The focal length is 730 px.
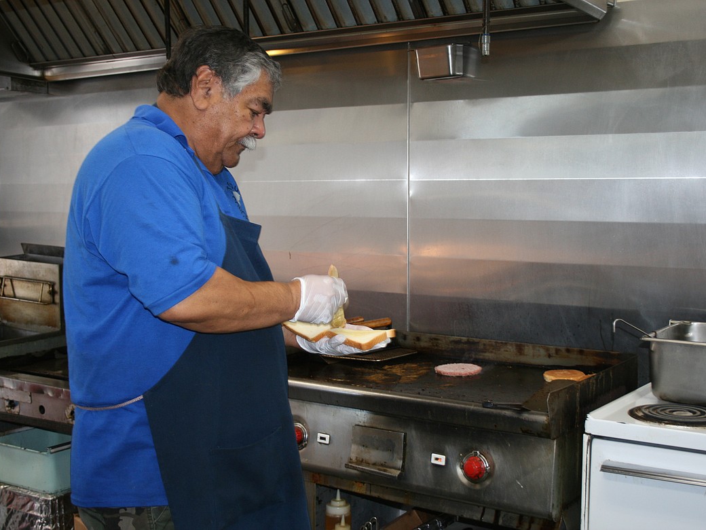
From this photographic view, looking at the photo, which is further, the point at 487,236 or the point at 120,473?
the point at 487,236

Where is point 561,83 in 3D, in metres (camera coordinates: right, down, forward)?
(0.71, -0.62, 2.49)

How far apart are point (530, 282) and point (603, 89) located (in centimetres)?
70

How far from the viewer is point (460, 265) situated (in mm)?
2755

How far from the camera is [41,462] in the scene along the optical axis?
265cm

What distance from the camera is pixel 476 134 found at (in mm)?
2670

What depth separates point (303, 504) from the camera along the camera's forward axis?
1709 millimetres

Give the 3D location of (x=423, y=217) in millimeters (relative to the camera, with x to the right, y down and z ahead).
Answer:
(271, -182, 2815)

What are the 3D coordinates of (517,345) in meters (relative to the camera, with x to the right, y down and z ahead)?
(0.56, 0.27, 2.48)

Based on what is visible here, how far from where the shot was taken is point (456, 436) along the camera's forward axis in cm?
192

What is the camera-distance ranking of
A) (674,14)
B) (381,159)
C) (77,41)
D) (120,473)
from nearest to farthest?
(120,473), (674,14), (381,159), (77,41)

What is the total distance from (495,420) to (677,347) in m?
0.50

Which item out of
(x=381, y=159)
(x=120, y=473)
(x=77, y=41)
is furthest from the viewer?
(x=77, y=41)

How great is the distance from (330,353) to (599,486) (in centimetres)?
77

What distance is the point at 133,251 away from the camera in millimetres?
1280

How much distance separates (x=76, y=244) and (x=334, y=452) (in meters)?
1.04

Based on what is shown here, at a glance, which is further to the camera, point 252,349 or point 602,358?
point 602,358

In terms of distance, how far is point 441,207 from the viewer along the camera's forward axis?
2.77 metres

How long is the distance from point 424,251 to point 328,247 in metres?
0.44

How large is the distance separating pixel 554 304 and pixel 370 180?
2.87 ft

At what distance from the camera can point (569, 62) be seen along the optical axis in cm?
247

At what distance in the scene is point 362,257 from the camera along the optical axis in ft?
9.72
